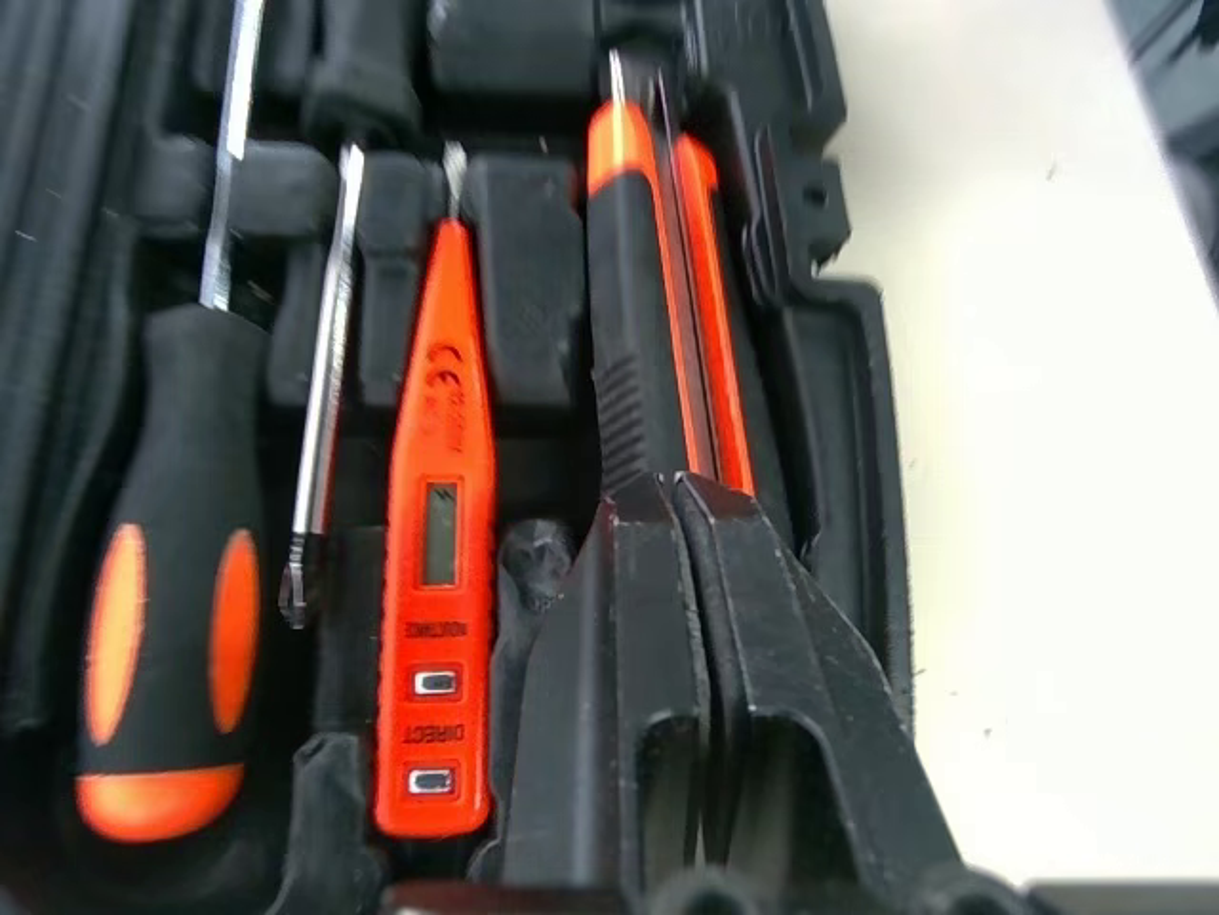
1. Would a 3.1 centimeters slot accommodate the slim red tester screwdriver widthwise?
Yes
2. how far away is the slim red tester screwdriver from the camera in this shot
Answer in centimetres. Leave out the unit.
11.8
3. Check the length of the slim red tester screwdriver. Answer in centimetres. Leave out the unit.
12.1
